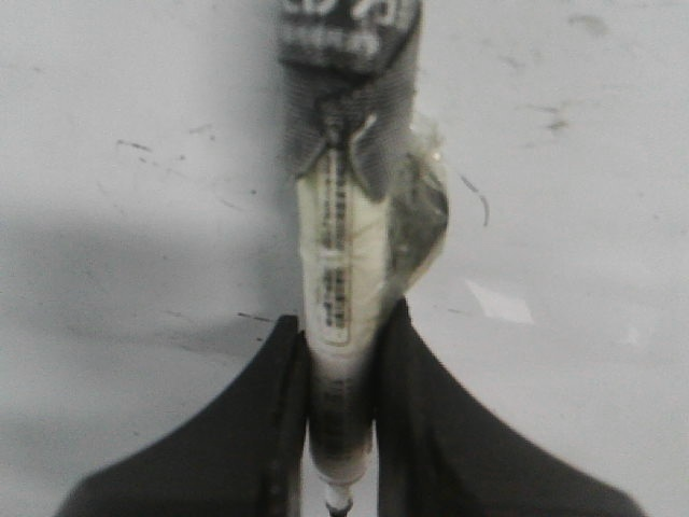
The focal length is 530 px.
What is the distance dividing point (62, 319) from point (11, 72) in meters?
0.068

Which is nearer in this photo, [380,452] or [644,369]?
[380,452]

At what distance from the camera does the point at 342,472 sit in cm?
11.6

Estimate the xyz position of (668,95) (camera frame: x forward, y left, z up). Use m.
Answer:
(0.098, -0.059, 0.026)

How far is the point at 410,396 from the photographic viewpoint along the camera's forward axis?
8.1cm

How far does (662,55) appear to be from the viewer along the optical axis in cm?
9.5

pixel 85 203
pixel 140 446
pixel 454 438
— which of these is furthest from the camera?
pixel 140 446

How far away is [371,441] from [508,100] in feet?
0.253

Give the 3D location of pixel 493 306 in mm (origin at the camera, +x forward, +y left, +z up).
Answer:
(127, -36, -17)

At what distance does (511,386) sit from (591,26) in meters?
0.089

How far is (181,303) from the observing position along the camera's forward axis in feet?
0.455

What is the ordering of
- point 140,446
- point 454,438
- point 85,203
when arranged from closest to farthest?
1. point 454,438
2. point 85,203
3. point 140,446

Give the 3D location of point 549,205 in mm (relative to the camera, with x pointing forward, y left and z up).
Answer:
(112, -43, 6)

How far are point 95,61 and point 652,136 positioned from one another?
0.111m

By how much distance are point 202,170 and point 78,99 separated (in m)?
0.029

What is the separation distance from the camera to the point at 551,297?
0.407ft

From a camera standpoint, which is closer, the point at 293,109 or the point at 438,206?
the point at 293,109

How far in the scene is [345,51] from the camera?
0.074 m

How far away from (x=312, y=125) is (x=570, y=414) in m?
0.111

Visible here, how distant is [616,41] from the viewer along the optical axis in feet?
0.310

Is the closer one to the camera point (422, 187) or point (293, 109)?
point (293, 109)

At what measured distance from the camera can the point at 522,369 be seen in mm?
137

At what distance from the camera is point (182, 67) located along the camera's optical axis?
106 millimetres
